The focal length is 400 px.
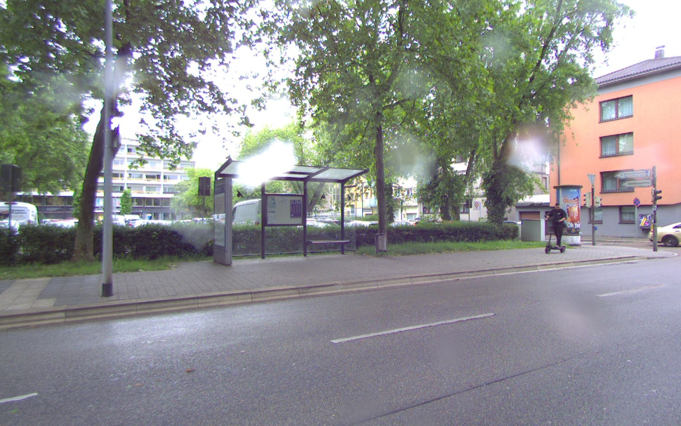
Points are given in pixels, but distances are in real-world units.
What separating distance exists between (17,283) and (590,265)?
1487cm

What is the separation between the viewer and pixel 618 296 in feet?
24.5

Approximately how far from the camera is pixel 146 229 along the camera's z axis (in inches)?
498

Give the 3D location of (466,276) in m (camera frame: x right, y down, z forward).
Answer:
(3.26, 1.57, 10.32)

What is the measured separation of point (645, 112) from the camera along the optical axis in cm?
2979

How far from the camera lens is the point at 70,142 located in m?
48.2

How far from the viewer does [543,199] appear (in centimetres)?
3668

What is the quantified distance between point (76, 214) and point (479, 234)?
57.5 ft

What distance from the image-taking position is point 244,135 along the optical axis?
45.2 metres

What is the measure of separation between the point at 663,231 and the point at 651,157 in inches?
380

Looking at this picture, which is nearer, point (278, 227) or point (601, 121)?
point (278, 227)

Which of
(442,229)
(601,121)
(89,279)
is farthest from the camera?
(601,121)

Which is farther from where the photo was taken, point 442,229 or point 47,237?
point 442,229

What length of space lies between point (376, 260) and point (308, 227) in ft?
15.4

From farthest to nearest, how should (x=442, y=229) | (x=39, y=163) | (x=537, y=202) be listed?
(x=39, y=163) > (x=537, y=202) > (x=442, y=229)

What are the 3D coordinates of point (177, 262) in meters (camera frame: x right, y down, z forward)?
(-4.49, 1.30, 10.97)

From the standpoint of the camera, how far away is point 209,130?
13.8 meters

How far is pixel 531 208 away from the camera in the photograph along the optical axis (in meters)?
38.0

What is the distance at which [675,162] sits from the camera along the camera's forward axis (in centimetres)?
2835

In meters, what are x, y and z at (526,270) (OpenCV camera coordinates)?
(5.25, 1.57, 11.30)

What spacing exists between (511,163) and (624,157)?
55.8 feet

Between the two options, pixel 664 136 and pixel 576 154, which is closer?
pixel 664 136

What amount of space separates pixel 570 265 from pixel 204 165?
7116 centimetres
